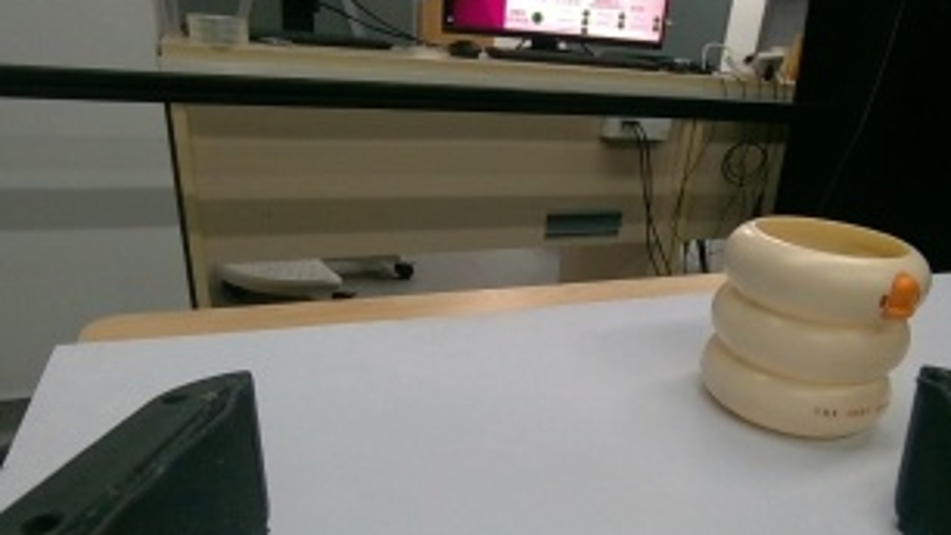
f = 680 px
breadth of the ringed cup at column 812, row 325 (inches): 4
the ringed cup at column 812, row 325 distance to camera (inches): 13
